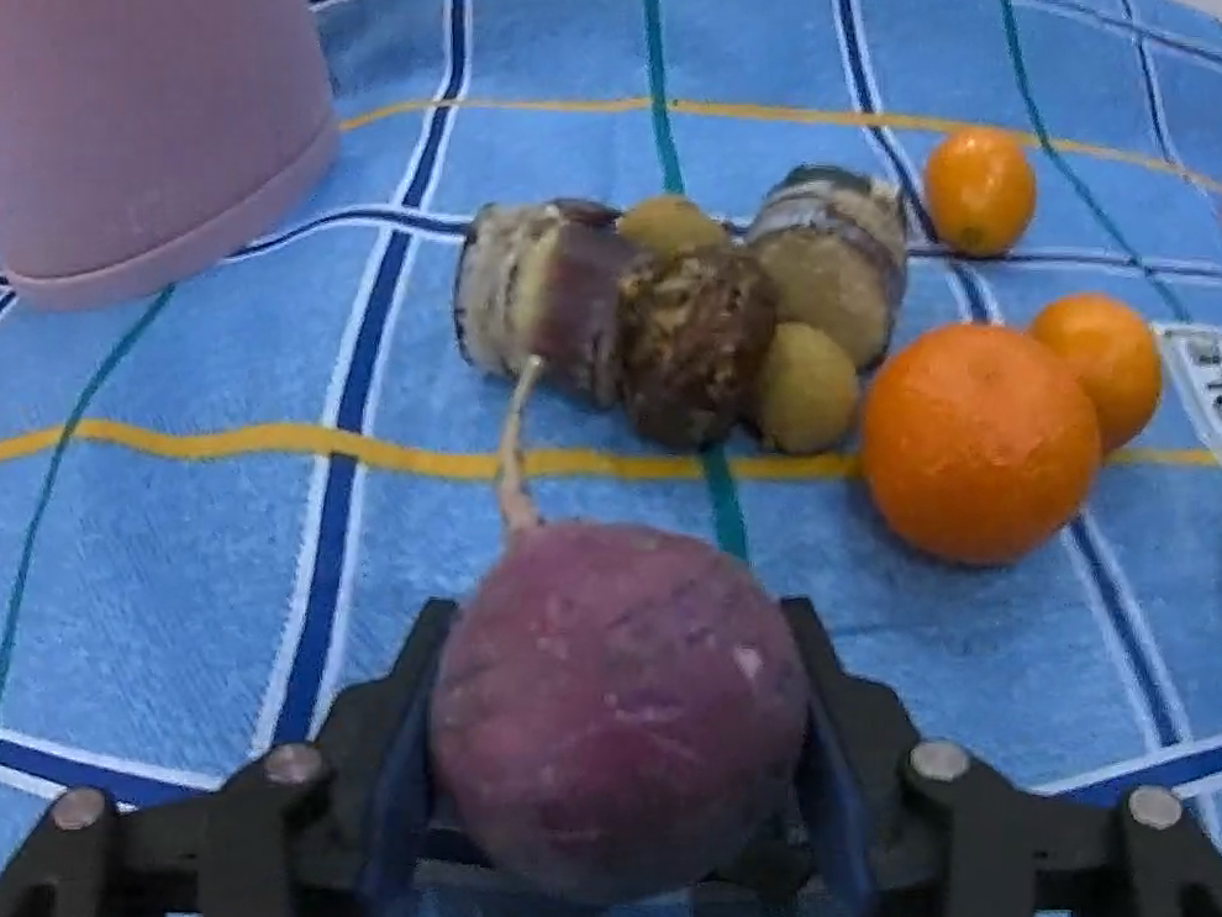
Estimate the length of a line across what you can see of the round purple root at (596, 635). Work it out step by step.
Real span ≈ 4.3 cm
Edges: (464, 600), (810, 692)
Apparent span = sqrt((810 - 464)^2 + (692 - 600)^2) = 358 px
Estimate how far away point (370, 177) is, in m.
0.22
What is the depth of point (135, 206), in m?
0.18
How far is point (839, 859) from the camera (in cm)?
7.2
